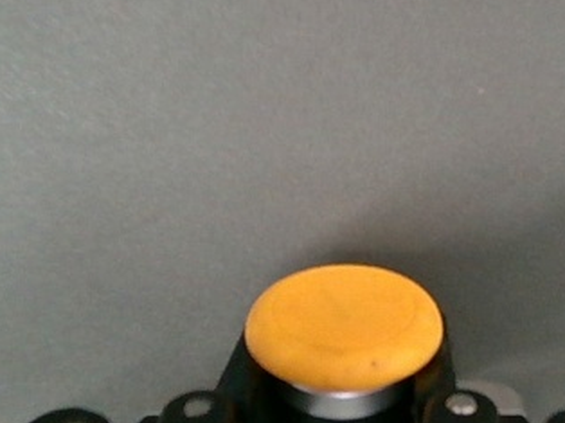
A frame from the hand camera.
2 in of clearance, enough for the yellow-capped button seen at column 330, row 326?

yes

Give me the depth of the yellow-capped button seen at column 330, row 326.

Around 13.5 cm.

